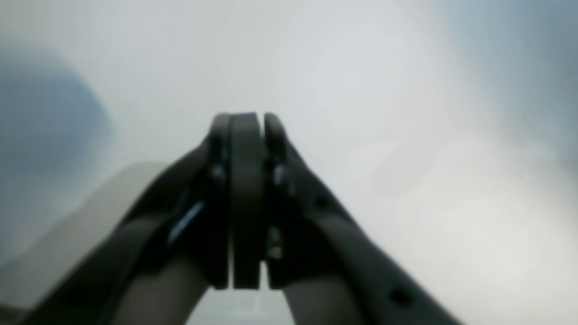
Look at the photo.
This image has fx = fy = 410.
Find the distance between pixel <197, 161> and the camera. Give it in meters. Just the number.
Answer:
0.094
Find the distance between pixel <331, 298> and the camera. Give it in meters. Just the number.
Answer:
0.073
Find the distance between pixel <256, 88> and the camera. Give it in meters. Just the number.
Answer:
0.164
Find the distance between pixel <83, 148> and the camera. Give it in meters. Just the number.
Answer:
0.150
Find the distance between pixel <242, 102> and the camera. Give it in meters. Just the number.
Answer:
0.162
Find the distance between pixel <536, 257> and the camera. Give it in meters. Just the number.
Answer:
0.186
